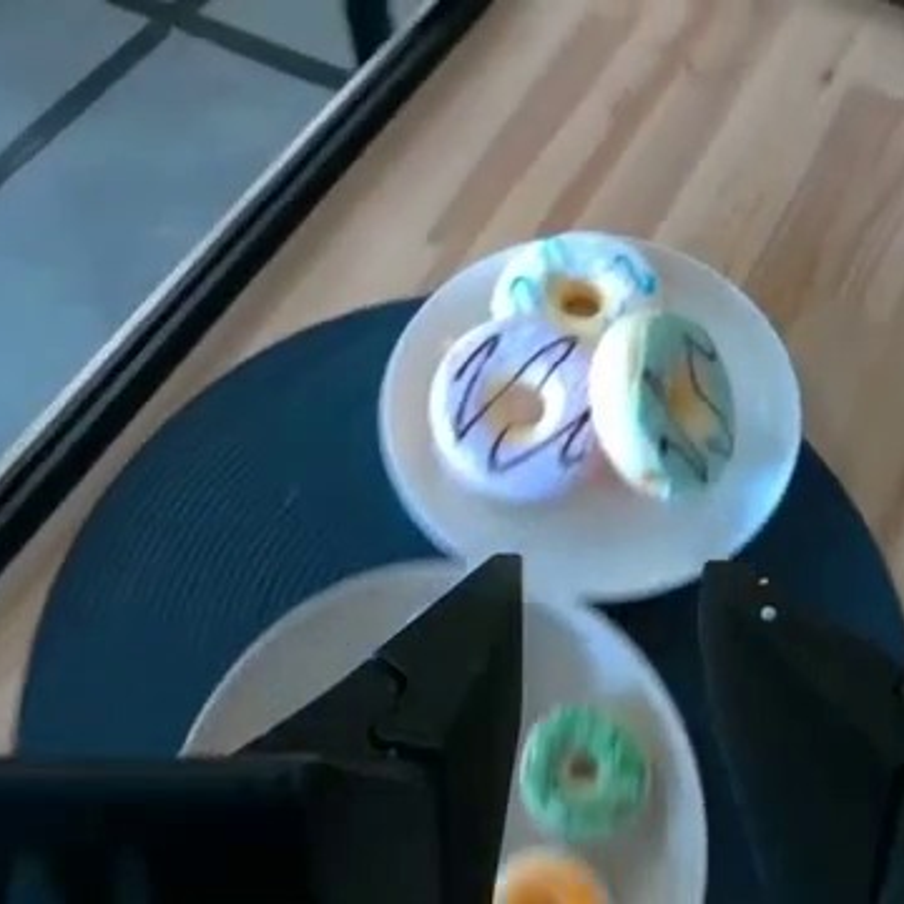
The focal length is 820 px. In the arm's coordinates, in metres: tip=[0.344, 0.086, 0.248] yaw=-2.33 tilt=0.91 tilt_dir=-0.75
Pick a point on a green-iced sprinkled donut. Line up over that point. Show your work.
Green-iced sprinkled donut: pixel (583, 769)
Going straight down, the gripper lands at: (593, 830)
Error right in the image ≈ -0.003 m
Error up in the image ≈ 0.021 m
Image right, in the arm's axes = (cos(yaw), sin(yaw)) = (cos(-2.33), sin(-2.33)) = (-0.688, -0.725)
Image up, in the arm's axes = (-sin(yaw), cos(yaw)) = (0.725, -0.688)
Move = error right * image right + error up * image up = -0.003 * (-0.688, -0.725) + 0.021 * (0.725, -0.688) = (0.017, -0.012) m
New position = tip + move = (0.344, 0.086) + (0.017, -0.012) = (0.361, 0.074) m
Length of the move = sqrt(0.017^2 + (-0.012)^2) = 0.021 m
Lined up to begin with (within 0.02 m)? 0.021 >= 0.02, so no
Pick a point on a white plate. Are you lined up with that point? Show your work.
White plate: pixel (588, 666)
Going straight down, the gripper lands at: (593, 830)
Error right in the image ≈ -0.001 m
Error up in the image ≈ 0.059 m
Image right, in the arm's axes = (cos(yaw), sin(yaw)) = (cos(-2.33), sin(-2.33)) = (-0.688, -0.725)
Image up, in the arm's axes = (-sin(yaw), cos(yaw)) = (0.725, -0.688)
Move = error right * image right + error up * image up = -0.001 * (-0.688, -0.725) + 0.059 * (0.725, -0.688) = (0.043, -0.040) m
New position = tip + move = (0.344, 0.086) + (0.043, -0.040) = (0.387, 0.046) m
Length of the move = sqrt(0.043^2 + (-0.040)^2) = 0.059 m
Lined up (within 0.02 m)? 0.059 >= 0.02, so no
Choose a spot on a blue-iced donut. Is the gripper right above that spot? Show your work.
Blue-iced donut: pixel (578, 277)
Going straight down, the gripper lands at: (593, 830)
Error right in the image ≈ -0.003 m
Error up in the image ≈ 0.236 m
Image right, in the arm's axes = (cos(yaw), sin(yaw)) = (cos(-2.33), sin(-2.33)) = (-0.688, -0.725)
Image up, in the arm's axes = (-sin(yaw), cos(yaw)) = (0.725, -0.688)
Move = error right * image right + error up * image up = -0.003 * (-0.688, -0.725) + 0.236 * (0.725, -0.688) = (0.173, -0.160) m
New position = tip + move = (0.344, 0.086) + (0.173, -0.160) = (0.517, -0.074) m
Length of the move = sqrt(0.173^2 + (-0.160)^2) = 0.236 m
Lined up (within 0.02 m)? 0.236 >= 0.02, so no
